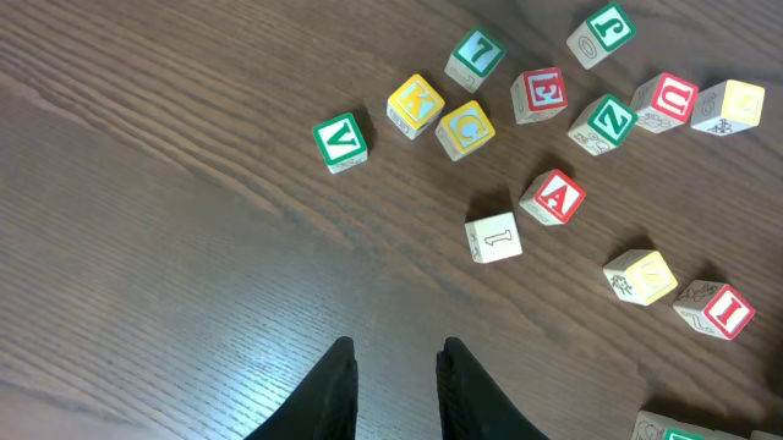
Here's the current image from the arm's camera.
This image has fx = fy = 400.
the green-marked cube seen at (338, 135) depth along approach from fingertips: 20.2 centimeters.
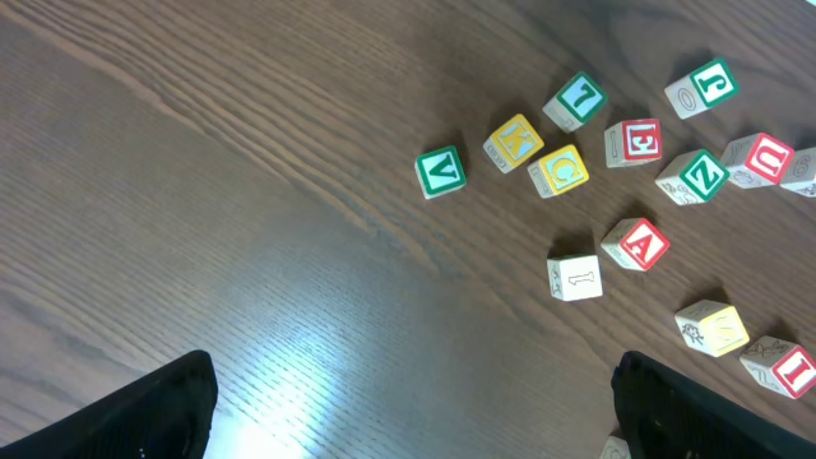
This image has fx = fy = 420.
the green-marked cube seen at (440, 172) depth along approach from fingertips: 21.9 centimeters.
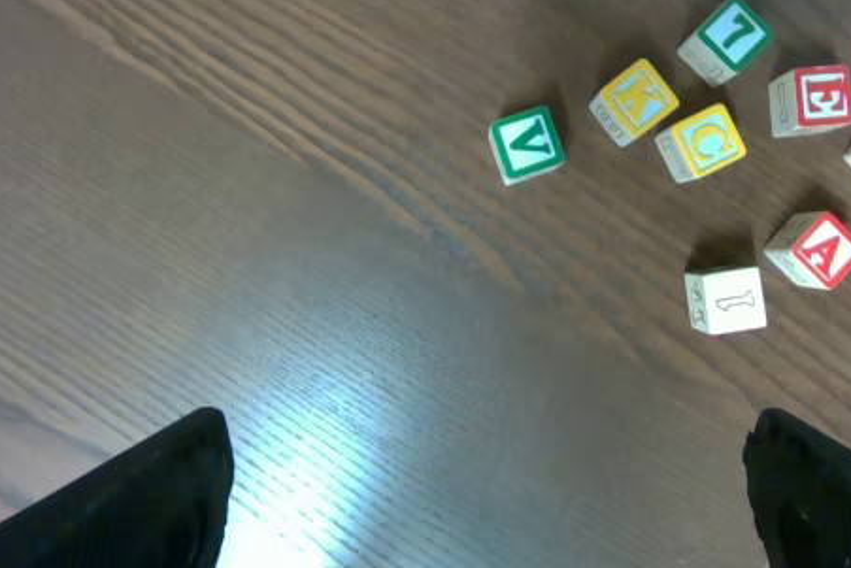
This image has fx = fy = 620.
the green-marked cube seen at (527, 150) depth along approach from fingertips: 21.9 centimeters.
